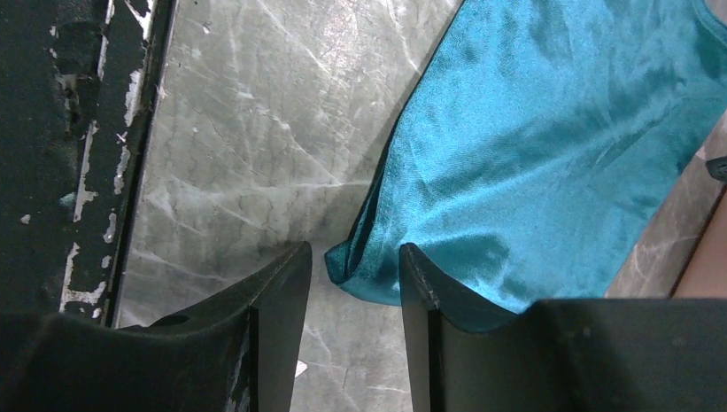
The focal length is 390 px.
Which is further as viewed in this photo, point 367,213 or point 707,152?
point 707,152

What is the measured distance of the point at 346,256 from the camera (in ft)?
0.532

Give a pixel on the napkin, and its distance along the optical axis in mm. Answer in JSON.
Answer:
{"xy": [536, 143], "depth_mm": 201}

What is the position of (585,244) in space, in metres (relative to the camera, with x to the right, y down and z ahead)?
(0.155, 0.027, 0.263)

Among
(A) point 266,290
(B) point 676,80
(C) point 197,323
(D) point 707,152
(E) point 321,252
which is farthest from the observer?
(D) point 707,152

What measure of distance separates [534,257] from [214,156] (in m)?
0.196

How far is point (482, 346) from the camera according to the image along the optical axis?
47mm

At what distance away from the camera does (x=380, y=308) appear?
188mm

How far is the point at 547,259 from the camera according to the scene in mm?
245

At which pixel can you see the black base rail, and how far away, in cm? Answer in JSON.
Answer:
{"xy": [67, 152], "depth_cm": 10.4}

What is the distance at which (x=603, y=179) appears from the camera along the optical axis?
0.818 ft

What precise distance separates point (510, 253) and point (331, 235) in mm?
115

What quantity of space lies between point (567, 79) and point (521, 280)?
0.384 feet

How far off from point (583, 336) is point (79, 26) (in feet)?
0.408

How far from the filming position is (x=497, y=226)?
206mm

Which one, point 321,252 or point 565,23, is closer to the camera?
point 321,252

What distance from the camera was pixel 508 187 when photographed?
19.8 centimetres

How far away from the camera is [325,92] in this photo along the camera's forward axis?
0.137 m

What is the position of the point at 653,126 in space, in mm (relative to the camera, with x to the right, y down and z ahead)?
(197, -54, 255)
